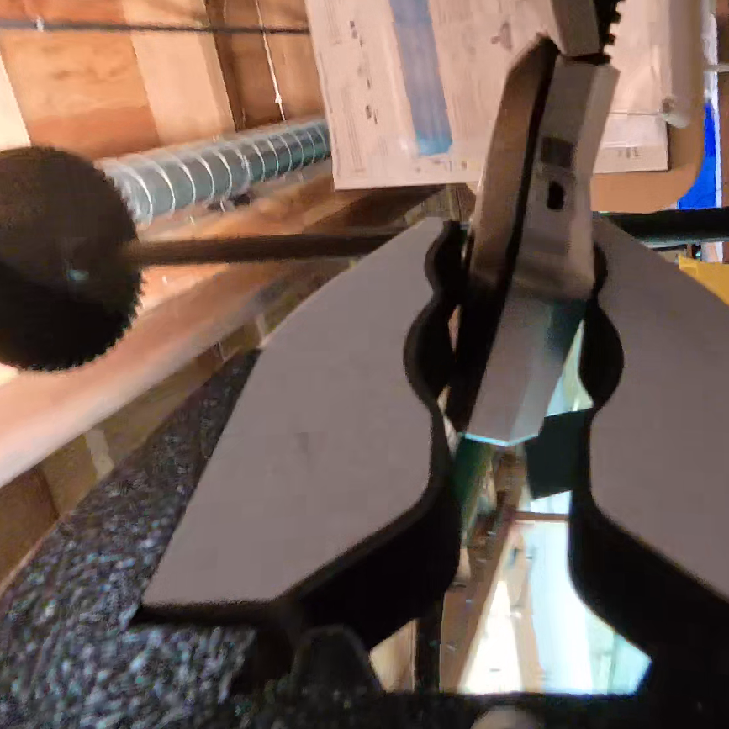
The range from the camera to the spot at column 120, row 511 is 8.0 cm.
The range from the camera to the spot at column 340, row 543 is 7.2 cm.
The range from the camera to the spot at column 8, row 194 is 124.2 cm.
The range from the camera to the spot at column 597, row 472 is 7.3 cm.
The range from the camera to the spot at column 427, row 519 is 7.3 cm.
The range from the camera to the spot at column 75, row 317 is 135.4 cm.
